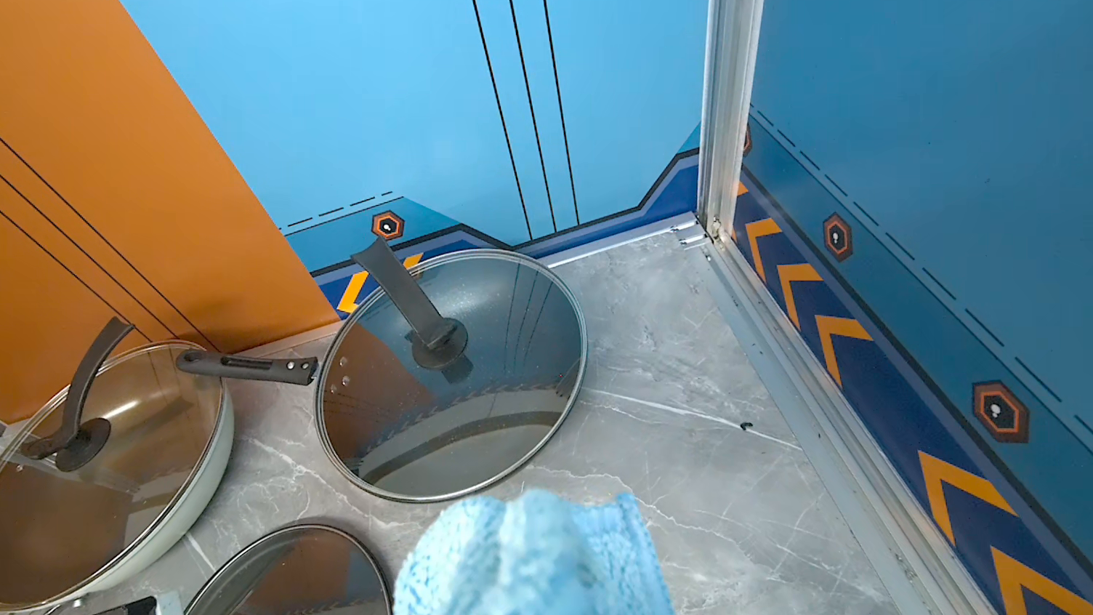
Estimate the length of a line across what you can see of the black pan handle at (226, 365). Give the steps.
Real span ≈ 16.7 cm
Endpoints: (177, 363), (315, 371)
Span in the image = √((315 - 177)² + (371 - 363)²) = 138 px
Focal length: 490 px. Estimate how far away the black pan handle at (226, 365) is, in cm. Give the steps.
Depth = focal length · real span / span in the image = 490 · 16.7 / 138 = 59.3 cm
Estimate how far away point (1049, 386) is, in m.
0.32
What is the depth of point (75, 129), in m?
0.53
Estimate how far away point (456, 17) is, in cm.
51.7
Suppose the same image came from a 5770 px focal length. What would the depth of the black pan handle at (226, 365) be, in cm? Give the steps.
Depth = focal length · real span / span in the image = 5770 · 16.7 / 138 = 698.3 cm
